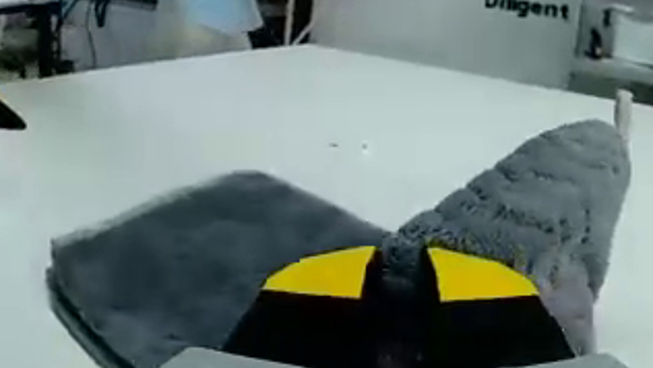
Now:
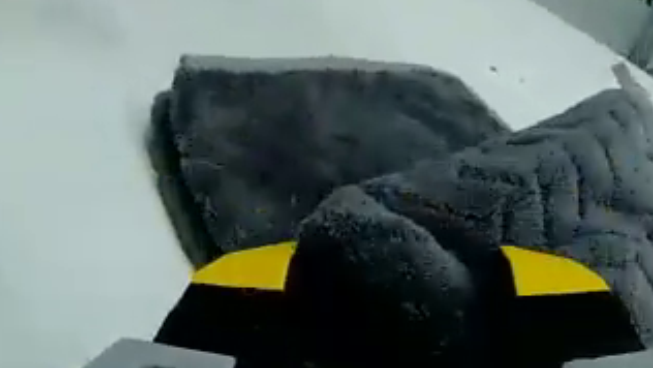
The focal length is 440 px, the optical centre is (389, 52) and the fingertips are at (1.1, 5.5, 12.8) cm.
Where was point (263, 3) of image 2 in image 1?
[125, 150]
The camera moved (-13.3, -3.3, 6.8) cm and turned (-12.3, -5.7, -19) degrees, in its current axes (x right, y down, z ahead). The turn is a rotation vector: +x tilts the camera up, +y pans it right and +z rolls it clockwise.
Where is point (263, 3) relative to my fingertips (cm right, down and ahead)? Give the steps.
In image 1: (125, 150)
Lens distortion: too large to triangulate
Depth by eye ≈ 35.0 cm
Right of the camera ≈ -10.4 cm
Down from the camera ≈ -4.1 cm
Offset = (right, down, depth) - fingertips = (-10.4, -4.1, 35.0) - (1.1, 5.5, 12.8) = (-11.5, -9.6, 22.2) cm
Would closing now pinch that exact spot? no
